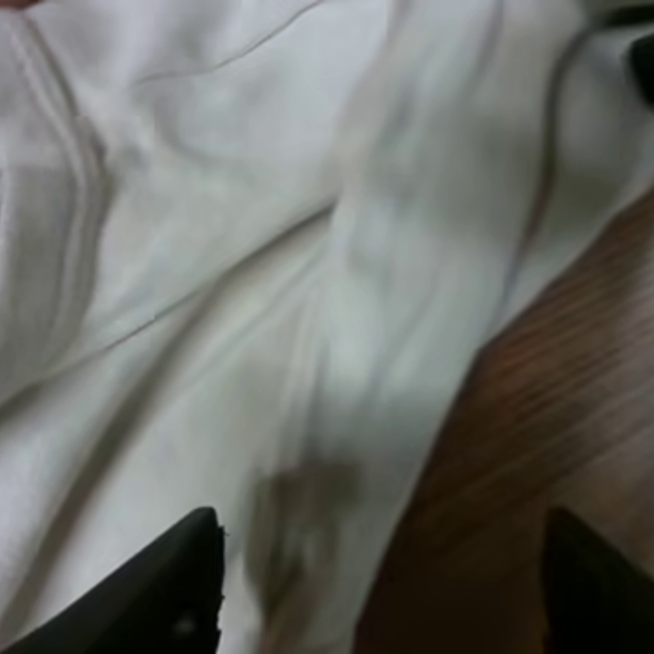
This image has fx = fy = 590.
Relative to my gripper, is the white cloth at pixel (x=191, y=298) on the left or the right?
left
remaining gripper advance to the white cloth?
about 3.5 centimeters
As viewed from the wrist camera, by how much is the white cloth above or below the gripper's line?
up 2.7 centimeters
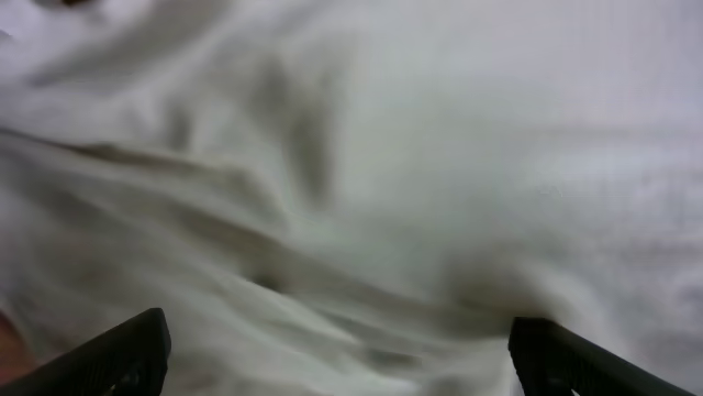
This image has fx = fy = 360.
remaining gripper advance to the white cloth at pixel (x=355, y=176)?
about 2.6 centimeters
As viewed from the wrist camera, by how much is the white cloth above or below the gripper's line?
up 3.3 centimeters
